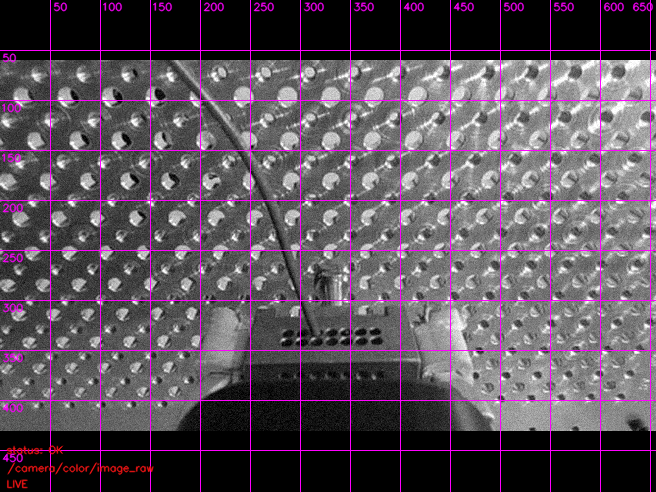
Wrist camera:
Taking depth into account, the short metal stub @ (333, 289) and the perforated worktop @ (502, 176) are 4 inches apart.
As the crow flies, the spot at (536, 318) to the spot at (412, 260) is 3 inches.
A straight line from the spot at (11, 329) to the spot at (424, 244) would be 10 inches long.
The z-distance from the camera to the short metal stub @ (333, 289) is 10 inches.
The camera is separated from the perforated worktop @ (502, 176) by 9 inches.
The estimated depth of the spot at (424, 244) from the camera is 10 inches.
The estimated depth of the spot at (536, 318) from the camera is 11 inches.
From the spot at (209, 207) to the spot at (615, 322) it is 10 inches.
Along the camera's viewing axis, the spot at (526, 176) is 9 inches out.
